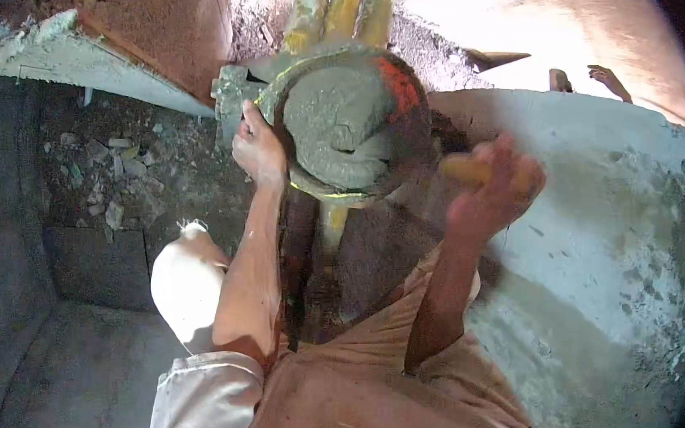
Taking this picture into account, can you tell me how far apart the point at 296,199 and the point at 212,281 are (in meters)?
0.392

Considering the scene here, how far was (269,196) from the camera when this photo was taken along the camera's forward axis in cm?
35.2

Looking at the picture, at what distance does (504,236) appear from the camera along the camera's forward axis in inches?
25.31

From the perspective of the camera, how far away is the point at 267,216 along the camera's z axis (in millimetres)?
337

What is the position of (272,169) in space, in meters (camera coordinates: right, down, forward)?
(-0.099, -0.065, 0.361)

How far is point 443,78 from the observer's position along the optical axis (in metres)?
2.155

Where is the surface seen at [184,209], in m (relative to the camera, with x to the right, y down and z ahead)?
(-1.255, -0.056, 1.801)

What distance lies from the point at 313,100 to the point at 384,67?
0.145m

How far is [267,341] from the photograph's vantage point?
0.832 feet

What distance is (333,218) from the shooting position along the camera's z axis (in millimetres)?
668

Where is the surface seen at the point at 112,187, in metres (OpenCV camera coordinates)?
(-1.737, -0.250, 1.405)

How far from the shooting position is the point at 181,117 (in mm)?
1522

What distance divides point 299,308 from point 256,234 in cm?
40.9

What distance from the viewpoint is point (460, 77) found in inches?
87.54

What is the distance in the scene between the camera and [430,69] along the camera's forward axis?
207.1 centimetres

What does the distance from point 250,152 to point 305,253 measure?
0.369 meters
